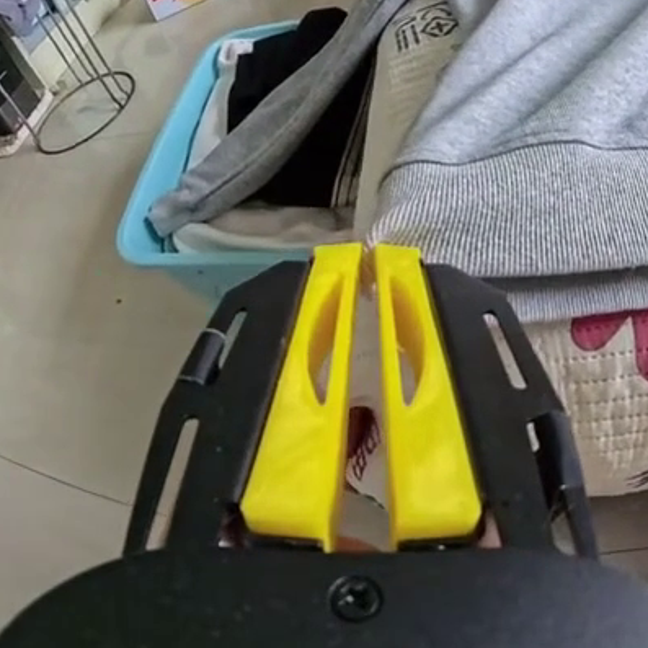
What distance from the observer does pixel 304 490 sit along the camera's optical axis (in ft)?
0.234

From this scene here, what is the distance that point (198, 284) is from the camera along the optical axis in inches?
25.93

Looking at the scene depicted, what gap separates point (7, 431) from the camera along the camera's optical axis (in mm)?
907

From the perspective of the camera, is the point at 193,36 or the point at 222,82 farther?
the point at 193,36

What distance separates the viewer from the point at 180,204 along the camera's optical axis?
613 mm

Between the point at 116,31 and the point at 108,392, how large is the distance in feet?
5.469

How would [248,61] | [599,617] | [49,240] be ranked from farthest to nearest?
1. [49,240]
2. [248,61]
3. [599,617]

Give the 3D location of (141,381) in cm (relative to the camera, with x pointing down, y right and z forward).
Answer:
(11.8, -35.4, 86.2)

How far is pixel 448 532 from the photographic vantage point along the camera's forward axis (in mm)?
65

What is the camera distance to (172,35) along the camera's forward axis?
1.487m

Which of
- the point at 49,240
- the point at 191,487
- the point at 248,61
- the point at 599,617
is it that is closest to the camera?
the point at 599,617

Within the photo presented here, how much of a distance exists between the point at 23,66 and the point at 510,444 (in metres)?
1.937

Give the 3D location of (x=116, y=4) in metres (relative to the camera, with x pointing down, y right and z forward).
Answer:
(-1.480, -1.061, 1.737)

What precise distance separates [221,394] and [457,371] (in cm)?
4.4

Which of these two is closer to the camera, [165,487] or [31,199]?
[165,487]

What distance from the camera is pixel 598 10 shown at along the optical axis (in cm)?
25.9

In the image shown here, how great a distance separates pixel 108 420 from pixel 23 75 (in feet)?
4.446

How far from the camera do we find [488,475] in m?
0.069

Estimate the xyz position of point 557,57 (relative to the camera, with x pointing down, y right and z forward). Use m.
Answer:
(-0.171, 0.153, 0.239)

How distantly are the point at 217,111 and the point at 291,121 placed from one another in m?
0.279

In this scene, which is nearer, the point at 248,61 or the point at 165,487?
the point at 165,487

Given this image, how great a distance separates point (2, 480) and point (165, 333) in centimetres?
52.7

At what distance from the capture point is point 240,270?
565mm
